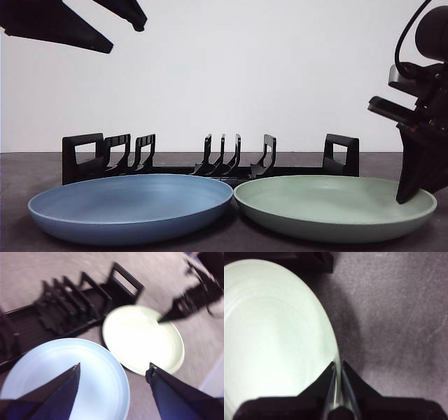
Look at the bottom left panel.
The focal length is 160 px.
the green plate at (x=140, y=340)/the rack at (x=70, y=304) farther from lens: green plate
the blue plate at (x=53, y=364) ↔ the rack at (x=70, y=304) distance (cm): 12.0
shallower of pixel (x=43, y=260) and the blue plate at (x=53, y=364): blue plate at (x=53, y=364)
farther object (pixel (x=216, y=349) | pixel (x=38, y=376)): pixel (x=216, y=349)
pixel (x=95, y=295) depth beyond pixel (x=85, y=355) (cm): 8.9
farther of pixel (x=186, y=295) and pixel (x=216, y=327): pixel (x=216, y=327)
